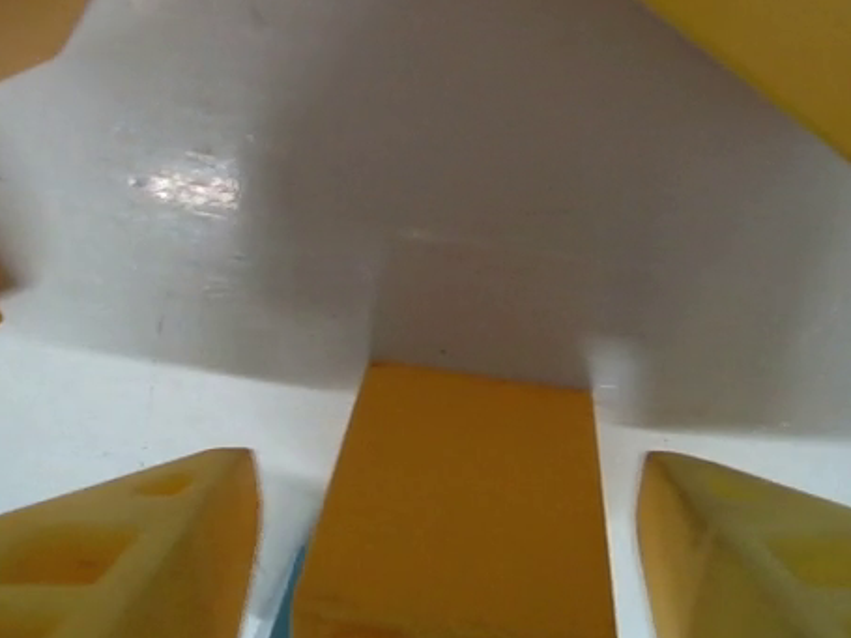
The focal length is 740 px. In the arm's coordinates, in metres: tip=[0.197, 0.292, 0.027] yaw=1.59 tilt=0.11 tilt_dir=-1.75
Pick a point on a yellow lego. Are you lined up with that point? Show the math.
Yellow lego: at (461, 564)
Where the gripper would land: (450, 487)
Offset right in the image ≈ 0.003 m
Offset up in the image ≈ 0.008 m (measured parallel to the ground, though from here the point appears below the landing spot)
Image right, in the arm's axes = (cos(yaw), sin(yaw)) = (cos(1.59), sin(1.59)) = (-0.019, 1.000)
Image up, in the arm's axes = (-sin(yaw), cos(yaw)) = (-1.000, -0.019)
Move = offset right × image right + offset up × image up = 0.003 × (-0.019, 1.000) + 0.008 × (-1.000, -0.019) = (-0.008, 0.003) m
Goal = tip + move = (0.197, 0.292) + (-0.008, 0.003) = (0.189, 0.295) m
Distance to move = √((-0.008)² + 0.003²) = 0.009 m
Lined up (within 0.02 m)? 0.009 < 0.02, so yes
